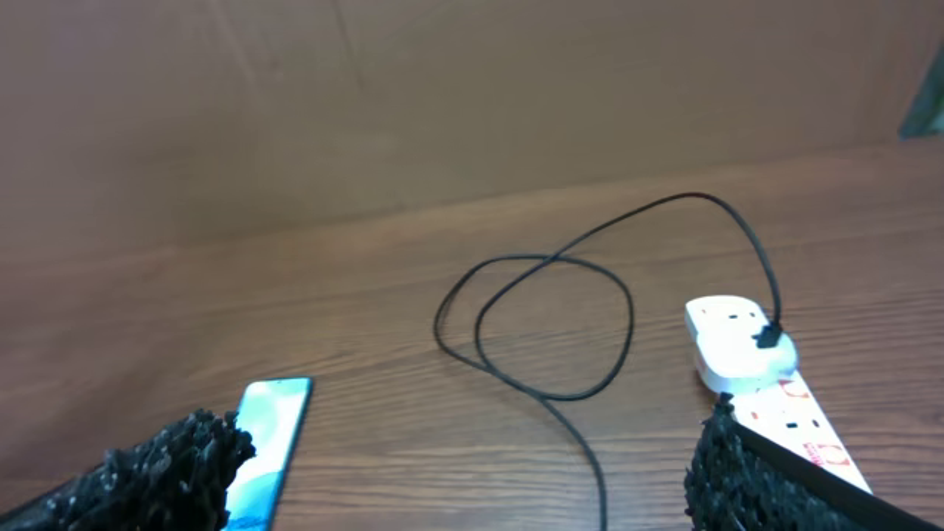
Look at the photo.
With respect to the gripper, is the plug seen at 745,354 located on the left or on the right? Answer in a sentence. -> Aligning the TCP with the plug seen at 745,354 requires a shift to the right.
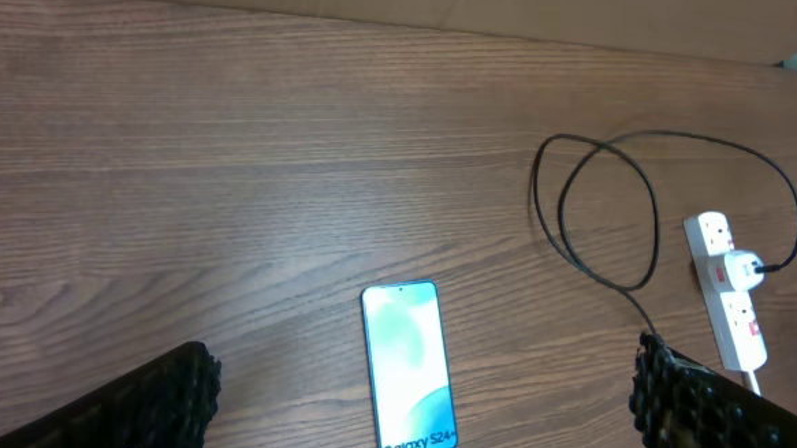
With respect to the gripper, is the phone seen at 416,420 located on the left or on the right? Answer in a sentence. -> Aligning the TCP with the phone seen at 416,420 requires a shift to the left.
